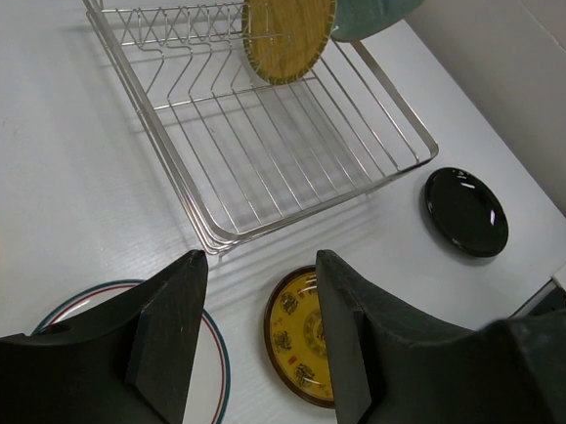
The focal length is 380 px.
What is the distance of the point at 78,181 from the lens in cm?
40.2

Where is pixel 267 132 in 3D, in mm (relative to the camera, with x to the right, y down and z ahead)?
(-22, -110, 528)

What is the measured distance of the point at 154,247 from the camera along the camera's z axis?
0.40 metres

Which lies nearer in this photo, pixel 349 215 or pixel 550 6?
pixel 349 215

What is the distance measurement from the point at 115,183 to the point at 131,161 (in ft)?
0.11

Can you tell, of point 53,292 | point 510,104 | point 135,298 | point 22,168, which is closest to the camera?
point 135,298

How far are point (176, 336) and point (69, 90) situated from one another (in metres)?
0.45

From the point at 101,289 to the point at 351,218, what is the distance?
31.2 centimetres

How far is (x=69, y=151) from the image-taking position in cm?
41.4

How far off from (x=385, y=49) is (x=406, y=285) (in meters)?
0.47

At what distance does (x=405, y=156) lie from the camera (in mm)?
604

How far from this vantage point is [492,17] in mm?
716

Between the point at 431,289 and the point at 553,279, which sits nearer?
the point at 431,289

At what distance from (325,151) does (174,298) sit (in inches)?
18.45

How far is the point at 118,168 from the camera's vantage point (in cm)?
42.5

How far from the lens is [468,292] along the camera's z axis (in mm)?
523

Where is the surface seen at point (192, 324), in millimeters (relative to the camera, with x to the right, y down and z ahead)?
(-30, 37, 123)

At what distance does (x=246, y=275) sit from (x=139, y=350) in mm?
348

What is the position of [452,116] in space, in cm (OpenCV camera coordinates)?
(30.7, -17.3, 70.0)

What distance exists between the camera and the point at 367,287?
0.10 metres

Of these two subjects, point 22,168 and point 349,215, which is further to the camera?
point 349,215

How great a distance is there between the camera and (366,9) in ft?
1.47

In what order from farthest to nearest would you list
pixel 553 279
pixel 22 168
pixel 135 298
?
pixel 553 279, pixel 22 168, pixel 135 298
